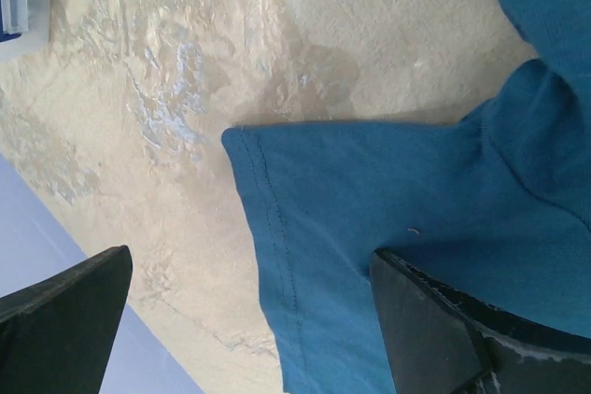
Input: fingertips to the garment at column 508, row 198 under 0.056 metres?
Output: no
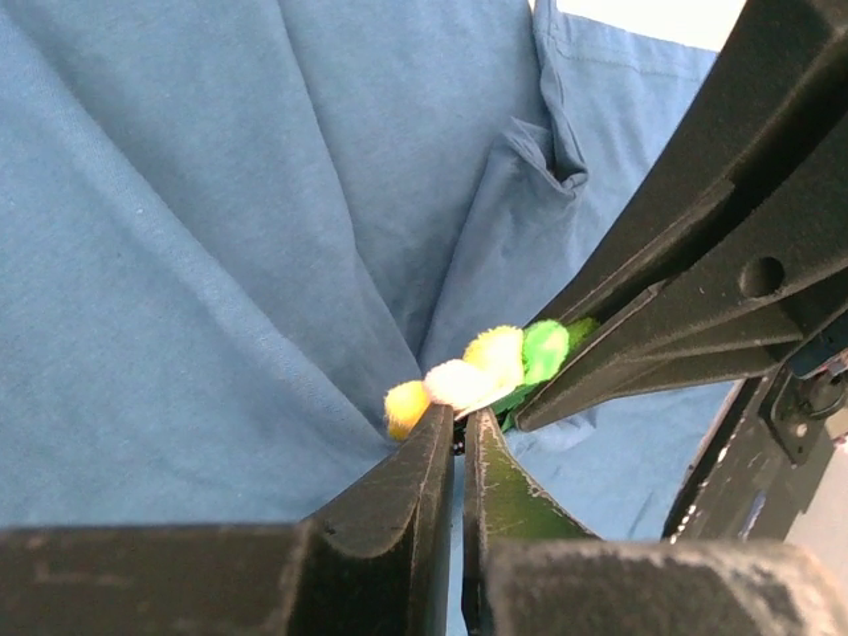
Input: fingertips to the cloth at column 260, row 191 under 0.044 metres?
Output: no
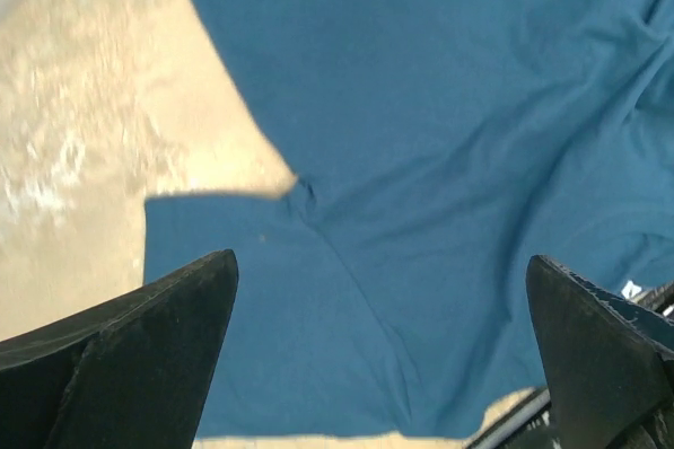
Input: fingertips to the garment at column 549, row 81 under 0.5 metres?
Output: yes
